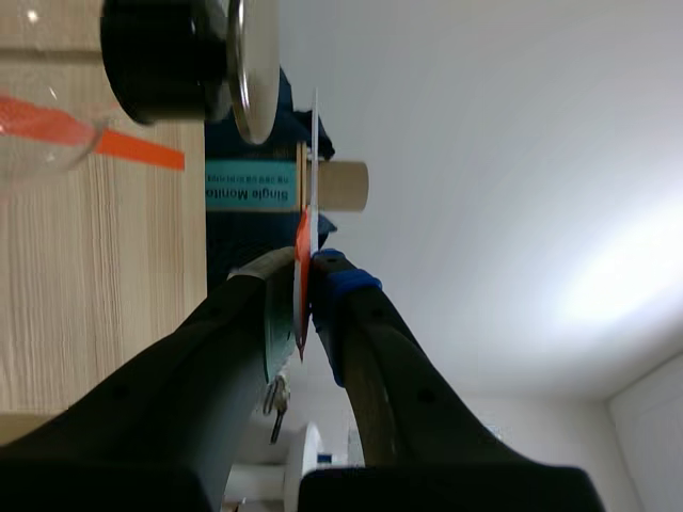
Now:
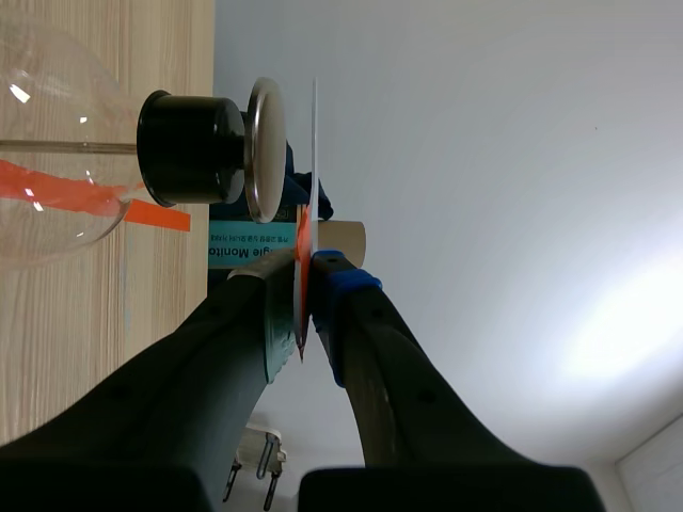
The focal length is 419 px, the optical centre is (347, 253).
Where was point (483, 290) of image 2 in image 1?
[487, 235]
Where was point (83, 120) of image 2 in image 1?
[33, 16]
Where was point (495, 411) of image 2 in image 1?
[493, 352]
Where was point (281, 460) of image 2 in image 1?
[286, 398]
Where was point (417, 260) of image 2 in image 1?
[421, 204]
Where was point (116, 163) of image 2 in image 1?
[82, 76]
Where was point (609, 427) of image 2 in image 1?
[603, 368]
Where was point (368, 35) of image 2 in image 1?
out of view
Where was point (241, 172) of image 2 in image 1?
[227, 85]
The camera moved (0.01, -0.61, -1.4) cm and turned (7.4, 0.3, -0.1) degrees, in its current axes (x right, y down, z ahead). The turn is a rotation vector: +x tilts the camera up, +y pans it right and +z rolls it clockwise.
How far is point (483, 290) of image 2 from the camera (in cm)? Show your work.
Same point in image 1: (487, 235)
Lens distortion: small
With the camera's turn undone = (487, 235) rotated by (-7.4, -0.3, 0.1) degrees = (485, 289)
Disparity in x = 485 - 483 = 2 px, too small to triangulate
Estimated depth ≈ 144.6 cm
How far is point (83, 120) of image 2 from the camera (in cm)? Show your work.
Same point in image 1: (33, 16)
Lens distortion: small
With the camera's turn undone = (33, 16) rotated by (-7.4, -0.3, 0.1) degrees = (49, 82)
Disparity in y = 82 - 120 = -38 px
Pixels from centre = 82 - 253 = -171 px
Depth = (focal length × move down - pixels from centre × move ahead) / disparity = (419 × (-0.61) - (-171) × (-1.4)) / (-38) = (-255.59 - 239.4) / (-38) = -494.99 / (-38) = 13.0 cm
